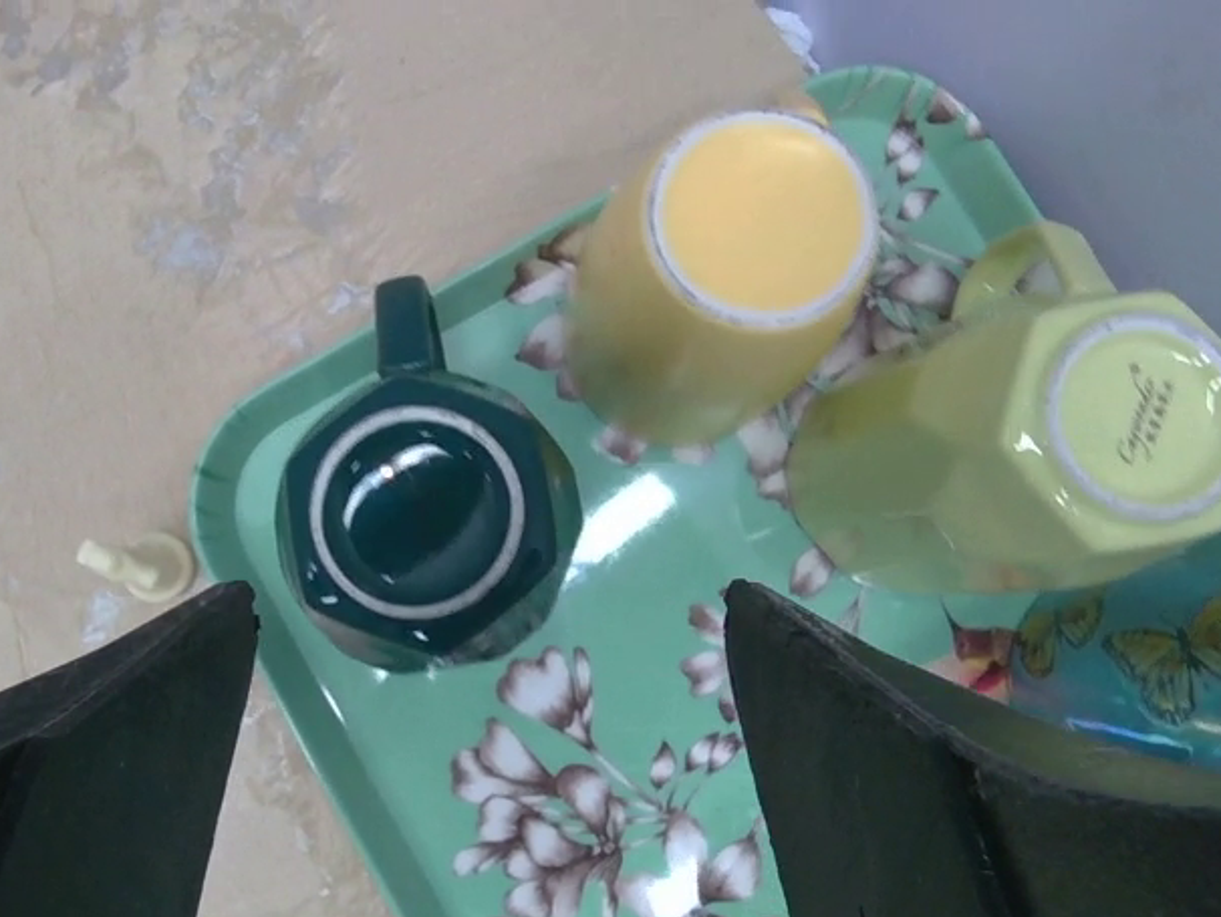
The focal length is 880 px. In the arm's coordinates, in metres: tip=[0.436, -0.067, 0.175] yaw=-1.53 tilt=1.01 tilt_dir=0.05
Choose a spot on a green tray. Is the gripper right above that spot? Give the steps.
Green tray: at (551, 811)
Where the gripper would land: (489, 657)
Error right in the picture: about 0.018 m
Error up in the picture: about -0.049 m
Picture right, in the arm's axes = (cos(yaw), sin(yaw)) = (cos(-1.53), sin(-1.53)) = (0.041, -0.999)
Picture up, in the arm's axes = (-sin(yaw), cos(yaw)) = (0.999, 0.041)
Move = error right * picture right + error up * picture up = 0.018 * (0.041, -0.999) + (-0.049) * (0.999, 0.041) = (-0.048, -0.020) m
Target = tip + move = (0.436, -0.067) + (-0.048, -0.020) = (0.388, -0.087) m
Distance to move = sqrt((-0.048)^2 + (-0.020)^2) = 0.052 m
Lined up (within 0.02 m)? 0.052 >= 0.02, so no
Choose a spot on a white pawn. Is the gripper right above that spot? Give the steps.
White pawn: at (154, 565)
Where the gripper would land: (489, 657)
Error right in the picture: about -0.108 m
Error up in the picture: about 0.030 m
Picture right, in the arm's axes = (cos(yaw), sin(yaw)) = (cos(-1.53), sin(-1.53)) = (0.041, -0.999)
Picture up, in the arm's axes = (-sin(yaw), cos(yaw)) = (0.999, 0.041)
Move = error right * picture right + error up * picture up = -0.108 * (0.041, -0.999) + 0.030 * (0.999, 0.041) = (0.026, 0.109) m
Target = tip + move = (0.436, -0.067) + (0.026, 0.109) = (0.462, 0.042) m
Distance to move = sqrt(0.026^2 + 0.109^2) = 0.112 m
Lined up (within 0.02 m)? 0.112 >= 0.02, so no
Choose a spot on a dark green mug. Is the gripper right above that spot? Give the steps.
Dark green mug: at (426, 504)
Where the gripper would land: (489, 657)
Error right in the picture: about -0.014 m
Error up in the picture: about 0.033 m
Picture right, in the arm's axes = (cos(yaw), sin(yaw)) = (cos(-1.53), sin(-1.53)) = (0.041, -0.999)
Picture up, in the arm's axes = (-sin(yaw), cos(yaw)) = (0.999, 0.041)
Move = error right * picture right + error up * picture up = -0.014 * (0.041, -0.999) + 0.033 * (0.999, 0.041) = (0.032, 0.015) m
Target = tip + move = (0.436, -0.067) + (0.032, 0.015) = (0.468, -0.052) m
Distance to move = sqrt(0.032^2 + 0.015^2) = 0.035 m
Lined up (within 0.02 m)? 0.035 >= 0.02, so no
